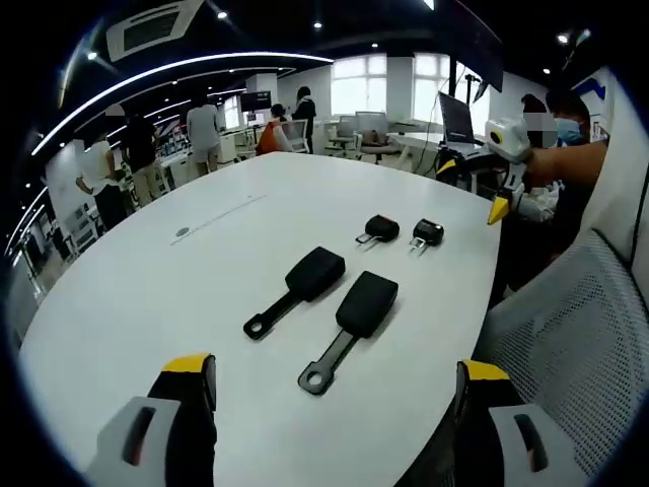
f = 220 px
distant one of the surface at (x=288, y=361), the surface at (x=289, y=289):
the surface at (x=289, y=289)
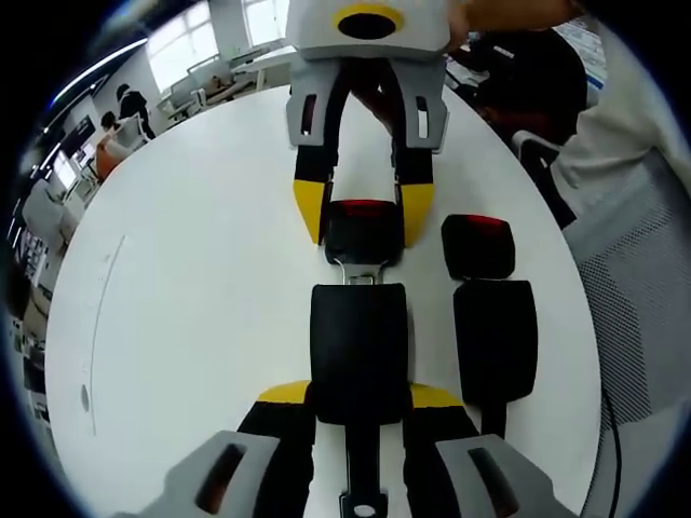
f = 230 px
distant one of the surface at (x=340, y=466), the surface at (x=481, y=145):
the surface at (x=481, y=145)
